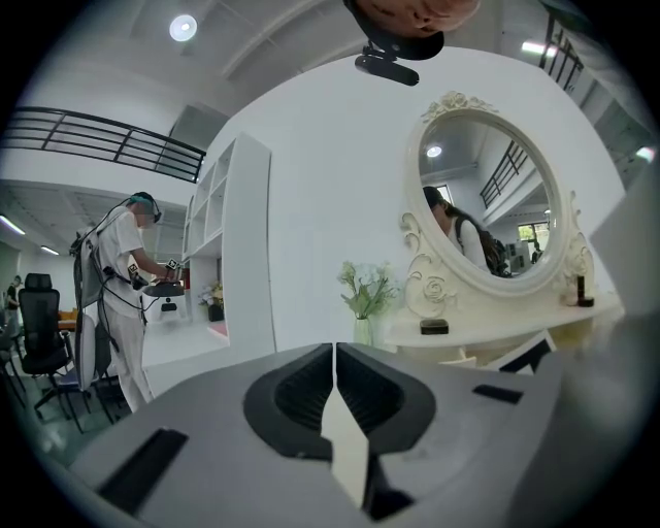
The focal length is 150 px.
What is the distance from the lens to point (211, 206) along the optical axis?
777 mm

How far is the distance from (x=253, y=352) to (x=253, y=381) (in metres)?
0.76

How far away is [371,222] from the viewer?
518mm

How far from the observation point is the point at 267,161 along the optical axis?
0.85 m

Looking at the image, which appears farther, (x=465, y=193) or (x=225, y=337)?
(x=225, y=337)

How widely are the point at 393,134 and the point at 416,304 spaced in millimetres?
623

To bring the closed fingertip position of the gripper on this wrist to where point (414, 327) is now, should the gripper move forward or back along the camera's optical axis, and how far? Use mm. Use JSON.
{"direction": "forward", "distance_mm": 260}

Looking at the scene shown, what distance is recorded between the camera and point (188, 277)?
0.98m

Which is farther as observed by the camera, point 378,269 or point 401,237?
point 401,237

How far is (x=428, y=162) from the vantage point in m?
0.41

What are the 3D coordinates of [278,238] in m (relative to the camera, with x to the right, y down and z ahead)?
(-0.274, -0.127, 0.766)

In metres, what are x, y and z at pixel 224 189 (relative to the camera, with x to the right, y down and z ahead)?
(-0.631, -0.435, 0.748)

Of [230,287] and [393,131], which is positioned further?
[230,287]

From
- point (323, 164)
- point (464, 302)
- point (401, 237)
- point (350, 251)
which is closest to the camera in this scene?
point (464, 302)

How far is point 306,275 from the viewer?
0.66 meters

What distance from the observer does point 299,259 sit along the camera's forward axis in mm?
684

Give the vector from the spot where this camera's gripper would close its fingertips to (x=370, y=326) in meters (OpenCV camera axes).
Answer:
(0.097, 0.119, 0.290)

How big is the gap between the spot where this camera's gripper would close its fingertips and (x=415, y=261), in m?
0.38

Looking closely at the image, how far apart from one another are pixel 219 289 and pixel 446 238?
1.34m

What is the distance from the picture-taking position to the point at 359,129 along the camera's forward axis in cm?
55.4

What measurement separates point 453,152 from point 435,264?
0.41 metres

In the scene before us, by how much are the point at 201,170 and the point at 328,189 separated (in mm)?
2963

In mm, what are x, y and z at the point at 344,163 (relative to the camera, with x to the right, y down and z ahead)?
(52, -421, 584)

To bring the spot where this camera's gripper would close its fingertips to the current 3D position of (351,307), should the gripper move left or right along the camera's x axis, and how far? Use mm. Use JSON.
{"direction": "right", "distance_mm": 45}

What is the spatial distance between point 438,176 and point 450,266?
29.6 cm

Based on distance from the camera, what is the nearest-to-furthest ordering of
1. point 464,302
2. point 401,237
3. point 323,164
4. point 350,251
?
point 464,302, point 401,237, point 350,251, point 323,164

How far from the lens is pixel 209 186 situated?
989 mm
